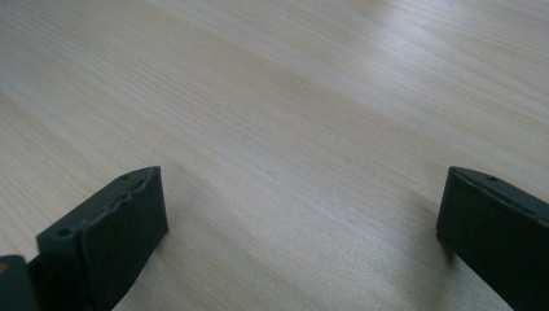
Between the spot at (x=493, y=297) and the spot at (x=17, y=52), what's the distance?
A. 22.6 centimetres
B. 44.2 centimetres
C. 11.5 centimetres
A
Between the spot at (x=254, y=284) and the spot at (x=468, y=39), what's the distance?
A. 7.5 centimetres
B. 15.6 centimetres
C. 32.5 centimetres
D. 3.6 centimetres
B
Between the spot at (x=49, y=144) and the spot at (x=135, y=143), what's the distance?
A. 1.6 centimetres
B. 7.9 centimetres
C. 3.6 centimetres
C
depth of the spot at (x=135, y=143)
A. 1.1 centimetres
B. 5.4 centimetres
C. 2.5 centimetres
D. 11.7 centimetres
D
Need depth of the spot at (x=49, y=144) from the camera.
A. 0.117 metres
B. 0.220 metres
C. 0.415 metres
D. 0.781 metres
A
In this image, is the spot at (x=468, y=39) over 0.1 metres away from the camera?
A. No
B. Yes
B
